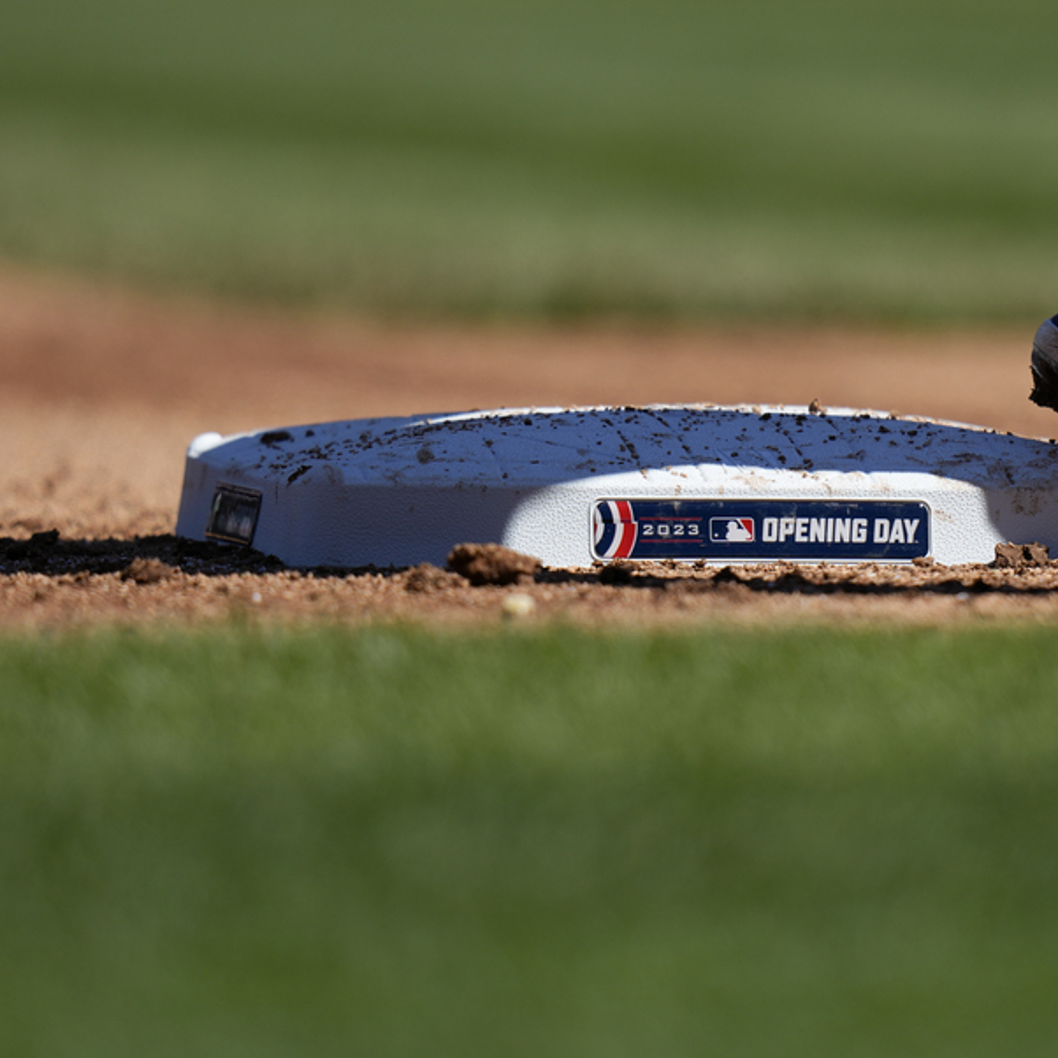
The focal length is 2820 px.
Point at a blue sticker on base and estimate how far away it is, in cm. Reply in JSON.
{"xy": [763, 529], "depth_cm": 127.3}
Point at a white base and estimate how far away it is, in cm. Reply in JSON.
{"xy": [666, 485], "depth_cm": 127.2}
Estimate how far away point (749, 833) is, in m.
0.865
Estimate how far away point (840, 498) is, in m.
1.283
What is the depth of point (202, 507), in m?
1.366
